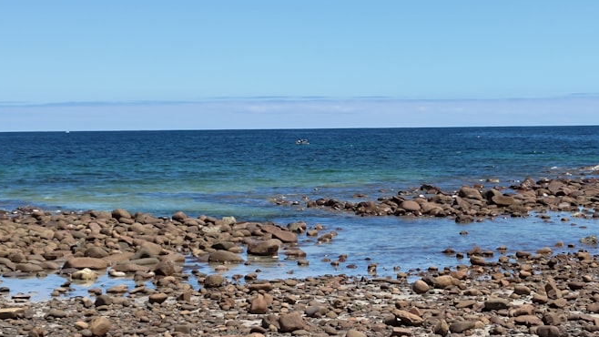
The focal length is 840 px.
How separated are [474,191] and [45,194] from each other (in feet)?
55.2

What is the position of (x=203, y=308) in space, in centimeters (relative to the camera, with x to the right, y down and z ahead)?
(-133, 193, 1162)

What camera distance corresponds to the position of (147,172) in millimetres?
48127

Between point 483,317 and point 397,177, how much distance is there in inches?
1294

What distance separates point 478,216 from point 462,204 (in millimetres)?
1465

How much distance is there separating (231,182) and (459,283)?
28.1 m

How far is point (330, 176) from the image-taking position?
145ft

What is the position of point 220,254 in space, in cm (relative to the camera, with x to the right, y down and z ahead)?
(-156, 170, 1666)

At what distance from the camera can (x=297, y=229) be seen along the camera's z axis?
69.5ft

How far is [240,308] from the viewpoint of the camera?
11567mm

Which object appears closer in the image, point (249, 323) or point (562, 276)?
point (249, 323)

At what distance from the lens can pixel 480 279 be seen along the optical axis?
45.4 feet

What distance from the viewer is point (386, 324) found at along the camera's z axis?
10.4m

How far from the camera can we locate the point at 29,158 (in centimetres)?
6816

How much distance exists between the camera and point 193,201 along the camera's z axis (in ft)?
101

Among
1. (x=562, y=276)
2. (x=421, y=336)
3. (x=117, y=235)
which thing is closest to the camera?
(x=421, y=336)

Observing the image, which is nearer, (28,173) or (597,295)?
(597,295)

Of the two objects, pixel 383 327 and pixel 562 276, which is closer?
pixel 383 327

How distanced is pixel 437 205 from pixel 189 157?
147ft

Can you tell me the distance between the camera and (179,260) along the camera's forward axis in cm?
1651

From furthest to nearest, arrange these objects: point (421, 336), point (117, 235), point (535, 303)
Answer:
point (117, 235)
point (535, 303)
point (421, 336)

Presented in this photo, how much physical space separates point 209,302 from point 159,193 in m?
23.2

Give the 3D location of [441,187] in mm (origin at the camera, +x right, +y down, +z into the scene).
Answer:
(6137, 808, 36312)
